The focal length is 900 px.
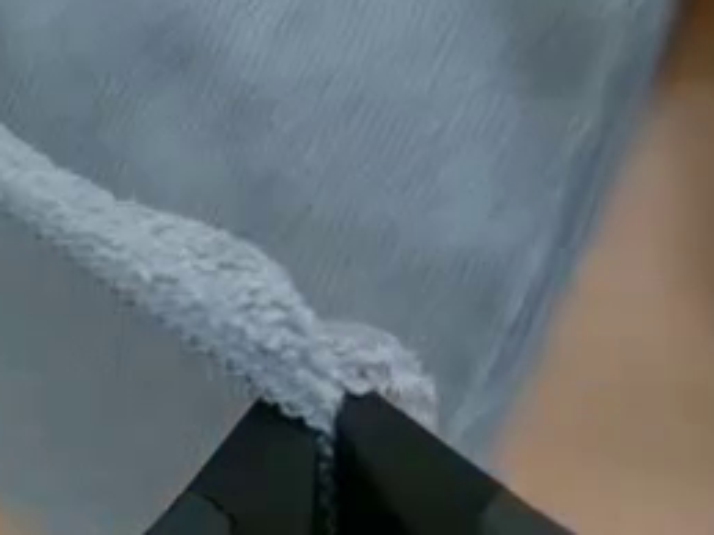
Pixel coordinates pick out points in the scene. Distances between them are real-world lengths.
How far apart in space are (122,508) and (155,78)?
0.306 feet

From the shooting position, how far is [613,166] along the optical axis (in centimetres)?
15.9

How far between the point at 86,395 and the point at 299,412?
0.376 feet

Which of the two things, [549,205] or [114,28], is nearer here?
[549,205]

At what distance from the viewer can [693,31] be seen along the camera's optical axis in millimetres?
156

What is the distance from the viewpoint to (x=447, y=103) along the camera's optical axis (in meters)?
0.16

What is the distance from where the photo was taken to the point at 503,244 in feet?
0.53

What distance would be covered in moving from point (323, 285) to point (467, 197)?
1.24 inches

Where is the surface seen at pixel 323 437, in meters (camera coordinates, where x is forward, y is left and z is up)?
(0.089, 0.004, -0.017)

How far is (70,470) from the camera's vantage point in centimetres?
19.6

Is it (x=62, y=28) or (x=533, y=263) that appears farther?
(x=62, y=28)

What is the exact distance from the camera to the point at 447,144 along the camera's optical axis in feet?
0.54

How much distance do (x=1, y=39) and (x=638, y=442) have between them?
15.7cm

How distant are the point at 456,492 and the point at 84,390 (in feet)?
0.45

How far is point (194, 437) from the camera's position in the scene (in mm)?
186

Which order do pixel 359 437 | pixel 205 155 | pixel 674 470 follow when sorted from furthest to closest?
pixel 205 155 > pixel 674 470 > pixel 359 437

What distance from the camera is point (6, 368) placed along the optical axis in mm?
201

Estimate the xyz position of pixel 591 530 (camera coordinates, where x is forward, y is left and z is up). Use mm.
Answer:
(163, -40, -46)

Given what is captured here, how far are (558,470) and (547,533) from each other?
0.10 m

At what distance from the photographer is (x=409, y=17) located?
166 millimetres

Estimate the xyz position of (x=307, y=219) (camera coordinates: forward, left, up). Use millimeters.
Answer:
(173, 10, 9)

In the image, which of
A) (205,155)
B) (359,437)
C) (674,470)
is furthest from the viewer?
(205,155)
